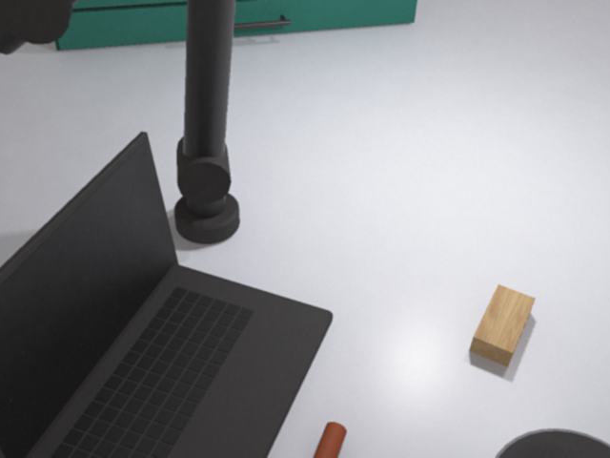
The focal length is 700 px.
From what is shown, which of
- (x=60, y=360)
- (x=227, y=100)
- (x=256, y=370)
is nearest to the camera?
(x=60, y=360)

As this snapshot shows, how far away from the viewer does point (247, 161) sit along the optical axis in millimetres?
1166

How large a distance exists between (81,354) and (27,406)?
0.087 m

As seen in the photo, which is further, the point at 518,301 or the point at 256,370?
the point at 518,301

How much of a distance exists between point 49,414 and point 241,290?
0.915ft

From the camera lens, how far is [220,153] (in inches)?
37.21

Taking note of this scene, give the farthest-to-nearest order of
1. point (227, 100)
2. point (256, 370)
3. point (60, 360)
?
point (227, 100) > point (256, 370) > point (60, 360)

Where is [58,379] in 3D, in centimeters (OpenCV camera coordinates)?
(-26.3, 16.0, 76.8)

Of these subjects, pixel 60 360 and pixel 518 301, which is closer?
pixel 60 360

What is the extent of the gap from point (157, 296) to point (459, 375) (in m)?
0.397

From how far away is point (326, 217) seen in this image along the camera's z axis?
1.068m

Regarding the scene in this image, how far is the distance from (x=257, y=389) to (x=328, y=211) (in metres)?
0.348

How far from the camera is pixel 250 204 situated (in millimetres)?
1084

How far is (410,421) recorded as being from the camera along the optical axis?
2.637 ft

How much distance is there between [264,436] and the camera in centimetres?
77.2

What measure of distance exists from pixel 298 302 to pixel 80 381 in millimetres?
279

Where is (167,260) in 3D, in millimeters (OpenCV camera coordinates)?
(-181, 42, 937)

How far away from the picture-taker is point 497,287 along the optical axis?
3.040ft

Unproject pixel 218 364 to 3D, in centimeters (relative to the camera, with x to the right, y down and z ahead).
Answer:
(-10.2, 16.0, 84.3)

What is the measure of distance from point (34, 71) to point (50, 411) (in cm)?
80.7

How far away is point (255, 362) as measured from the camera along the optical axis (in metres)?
0.847

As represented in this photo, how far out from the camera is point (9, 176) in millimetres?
1119
